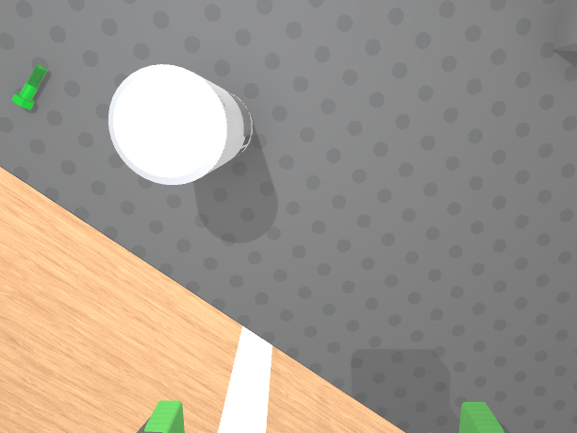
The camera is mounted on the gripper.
* **the spot at (333, 402) camera range (centimeters):** 127
* **line length the can at (176, 124) to the bolt at (30, 88) (centimeters):** 19
* **the spot at (162, 384) depth (from camera) (centimeters):** 126
* **camera depth of the can at (176, 124) (centimeters):** 17
* **the bolt at (30, 88) distance from viewpoint (centimeters):** 29
* **nearest to cam (the spot at (13, 12)|the spot at (227, 349)):** spot at (13, 12)
* **the spot at (426, 184) observed depth (centimeters):** 31
